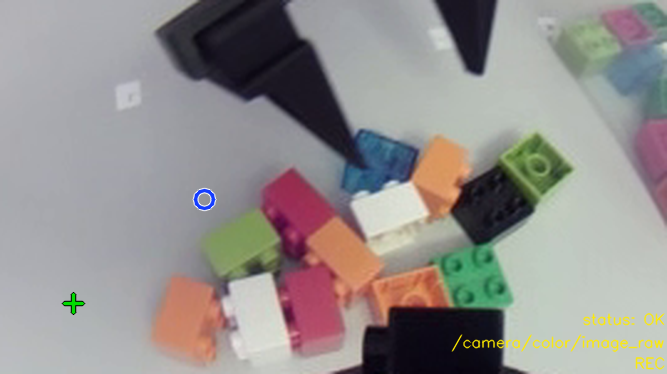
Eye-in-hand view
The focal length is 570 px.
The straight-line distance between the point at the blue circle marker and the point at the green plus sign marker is 9 centimetres.
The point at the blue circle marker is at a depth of 29 centimetres.
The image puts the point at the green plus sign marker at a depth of 26 centimetres.
